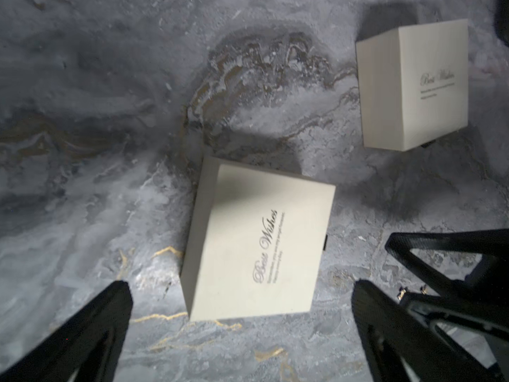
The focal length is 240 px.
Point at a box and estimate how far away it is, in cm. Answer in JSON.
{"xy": [260, 215], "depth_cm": 13.1}
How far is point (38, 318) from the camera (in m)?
0.13
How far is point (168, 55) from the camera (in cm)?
13.6
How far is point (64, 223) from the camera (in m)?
0.13
